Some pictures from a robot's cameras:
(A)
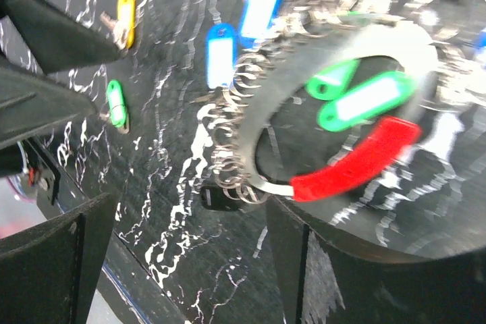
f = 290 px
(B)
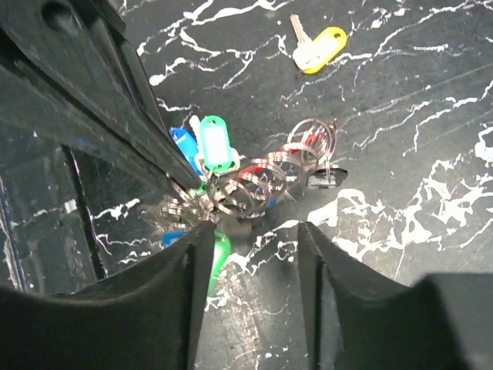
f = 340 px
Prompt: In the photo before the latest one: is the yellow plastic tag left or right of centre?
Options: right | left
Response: left

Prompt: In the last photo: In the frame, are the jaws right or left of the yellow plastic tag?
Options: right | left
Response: left

